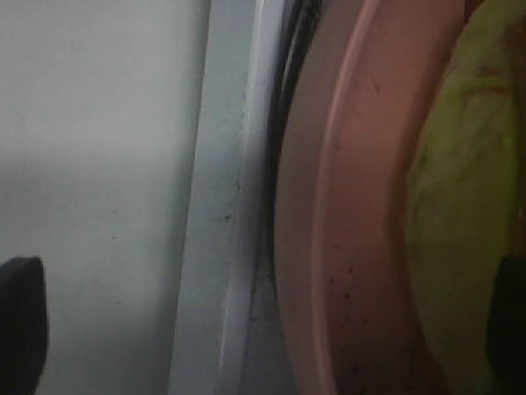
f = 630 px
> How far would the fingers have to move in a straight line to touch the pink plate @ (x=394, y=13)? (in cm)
9.5cm
